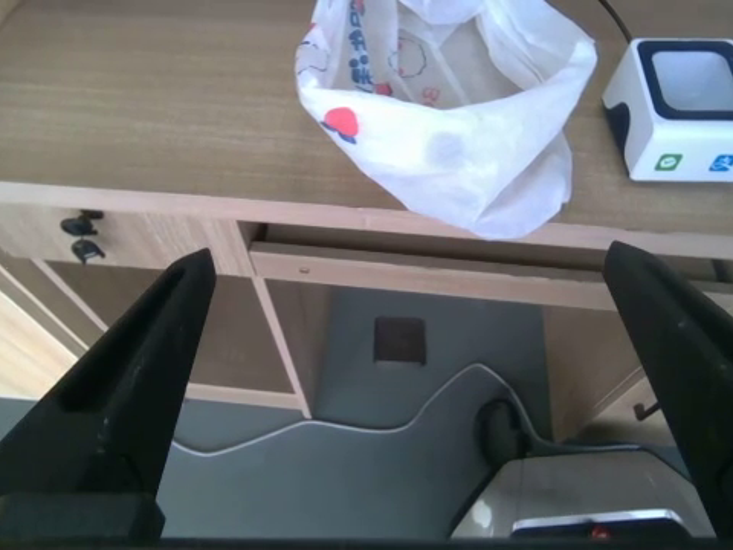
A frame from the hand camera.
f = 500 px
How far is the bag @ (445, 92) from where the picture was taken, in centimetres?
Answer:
51.7 centimetres
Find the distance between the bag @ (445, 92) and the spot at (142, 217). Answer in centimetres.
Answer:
32.3 centimetres
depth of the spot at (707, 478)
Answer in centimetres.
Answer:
9.4 centimetres
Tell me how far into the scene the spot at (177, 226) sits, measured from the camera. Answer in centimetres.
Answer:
50.2 centimetres
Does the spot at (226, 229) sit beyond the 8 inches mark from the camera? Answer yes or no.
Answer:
Yes
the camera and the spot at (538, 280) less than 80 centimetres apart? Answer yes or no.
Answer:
Yes
